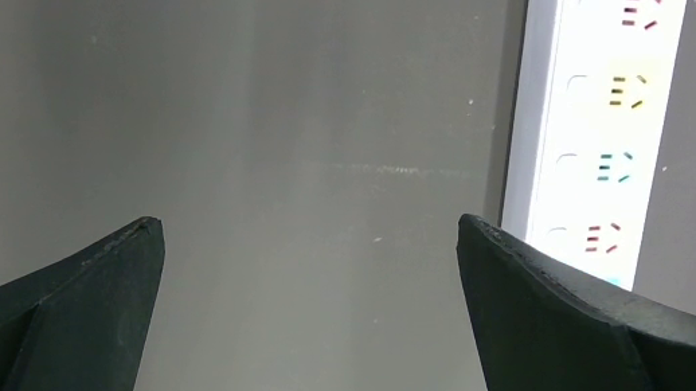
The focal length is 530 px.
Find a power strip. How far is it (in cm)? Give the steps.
Pixel: (603, 20)
Opposite edges: (525, 36), (673, 64)
Apparent size = √((673 - 525)² + (64 - 36)²) = 151 px
Actual size ≈ 8.1 cm
Depth = focal length · actual size / apparent size = 530 · 8.1 / 151 = 28.4 cm
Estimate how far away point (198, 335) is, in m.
0.286
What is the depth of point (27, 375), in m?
0.080
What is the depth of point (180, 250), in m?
0.273
